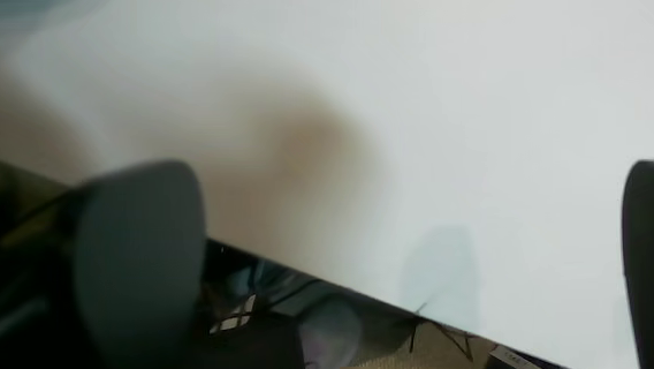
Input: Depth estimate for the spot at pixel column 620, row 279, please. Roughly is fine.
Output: 19 cm
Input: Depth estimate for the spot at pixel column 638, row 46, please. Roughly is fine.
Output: 19 cm
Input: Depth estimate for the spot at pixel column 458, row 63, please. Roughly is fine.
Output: 21 cm
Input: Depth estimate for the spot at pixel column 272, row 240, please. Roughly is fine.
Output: 23 cm
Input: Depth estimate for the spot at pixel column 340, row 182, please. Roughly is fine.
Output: 22 cm
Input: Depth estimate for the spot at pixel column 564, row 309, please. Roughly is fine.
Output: 19 cm
